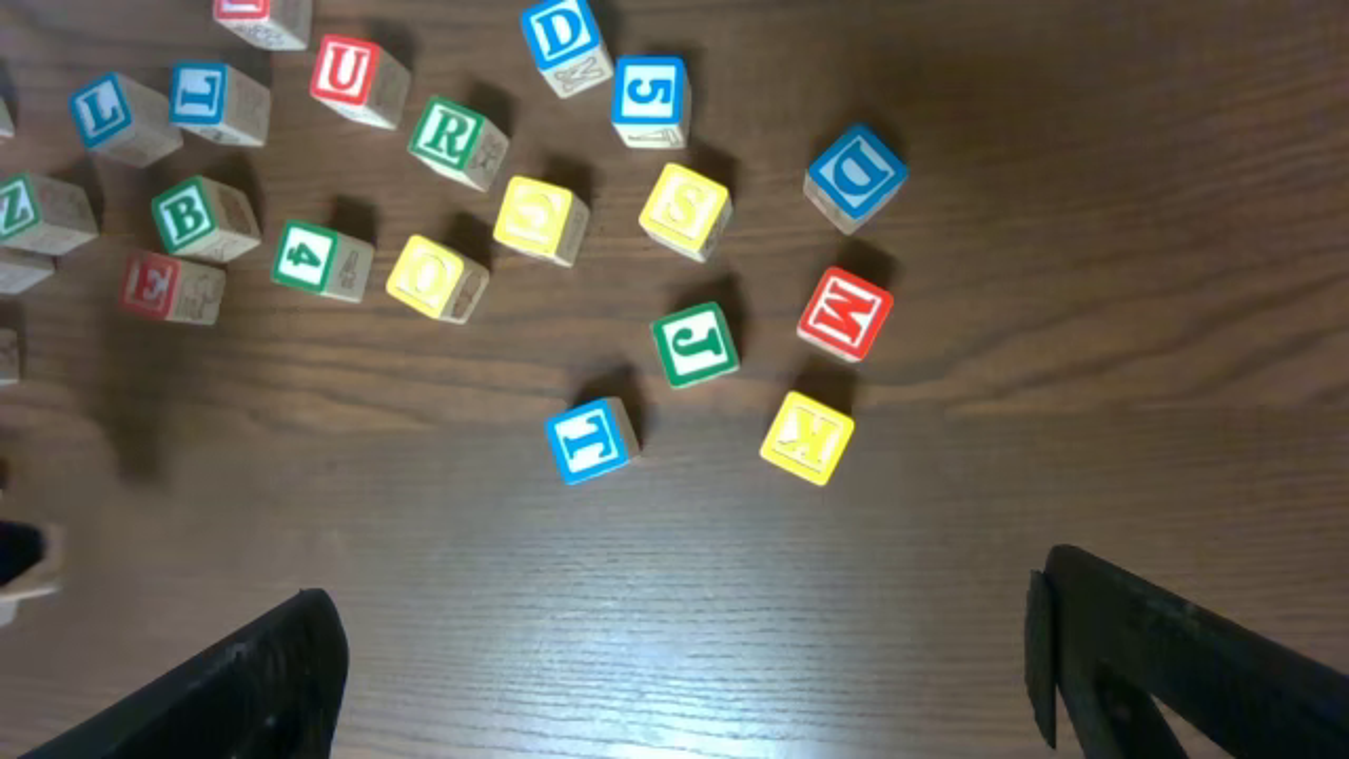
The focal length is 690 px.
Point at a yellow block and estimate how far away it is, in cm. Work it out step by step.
Position in the image: (812, 431)
Opposite edges: (773, 421), (839, 454)
Size in pixels = √((839 - 773)² + (454 - 421)²) = 74 px
True size ≈ 3.0 cm
Depth = focal length · true size / size in pixels = 690 · 3.0 / 74 = 28.0 cm
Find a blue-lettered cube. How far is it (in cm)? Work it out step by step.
Position in the image: (593, 439)
Opposite edges: (553, 454), (630, 425)
Size in pixels = √((630 - 553)² + (454 - 425)²) = 82 px
True size ≈ 3.6 cm
Depth = focal length · true size / size in pixels = 690 · 3.6 / 82 = 30.3 cm
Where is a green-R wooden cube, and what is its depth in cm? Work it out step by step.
Position in the image: (460, 146)
Opposite edges: (445, 173), (475, 112)
Size in pixels = √((475 - 445)² + (173 - 112)²) = 68 px
True size ≈ 3.0 cm
Depth = focal length · true size / size in pixels = 690 · 3.0 / 68 = 30.4 cm
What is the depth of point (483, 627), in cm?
33.3
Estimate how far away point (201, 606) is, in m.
0.358
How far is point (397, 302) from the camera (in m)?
0.343
